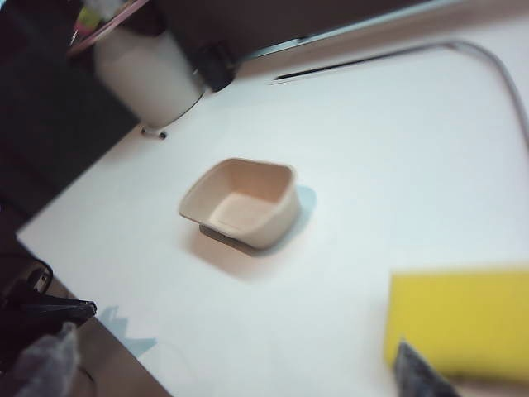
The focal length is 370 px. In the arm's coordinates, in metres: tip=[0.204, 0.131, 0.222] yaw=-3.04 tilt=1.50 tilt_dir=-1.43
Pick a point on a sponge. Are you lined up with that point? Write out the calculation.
Sponge: pixel (463, 318)
Where the gripper would land if it went straight down: below the image
Error right in the image ≈ 0.053 m
Error up in the image ≈ 0.097 m
Image right, in the arm's axes = (cos(yaw), sin(yaw)) = (cos(-3.04), sin(-3.04)) = (-0.995, -0.101)
Image up, in the arm's axes = (-sin(yaw), cos(yaw)) = (0.101, -0.995)
Move = error right · image right + error up · image up = 0.053 · (-0.995, -0.101) + 0.097 · (0.101, -0.995) = (-0.043, -0.102) m
Goal = tip + move = (0.204, 0.131) + (-0.043, -0.102) = (0.161, 0.029) m
Length of the move = √((-0.043)² + (-0.102)²) = 0.111 m
Lined up (within 0.02 m)? 0.111 ≥ 0.02, so no
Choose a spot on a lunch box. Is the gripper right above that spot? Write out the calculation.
Lunch box: pixel (281, 174)
Where the gripper would land if it went straight down: below the image
Error right in the image ≈ -0.069 m
Error up in the image ≈ 0.340 m
Image right, in the arm's axes = (cos(yaw), sin(yaw)) = (cos(-3.04), sin(-3.04)) = (-0.995, -0.101)
Image up, in the arm's axes = (-sin(yaw), cos(yaw)) = (0.101, -0.995)
Move = error right · image right + error up · image up = -0.069 · (-0.995, -0.101) + 0.340 · (0.101, -0.995) = (0.103, -0.331) m
Goal = tip + move = (0.204, 0.131) + (0.103, -0.331) = (0.307, -0.200) m
Length of the move = √(0.103² + (-0.331)²) = 0.347 m
Lined up (within 0.02 m)? 0.347 ≥ 0.02, so no
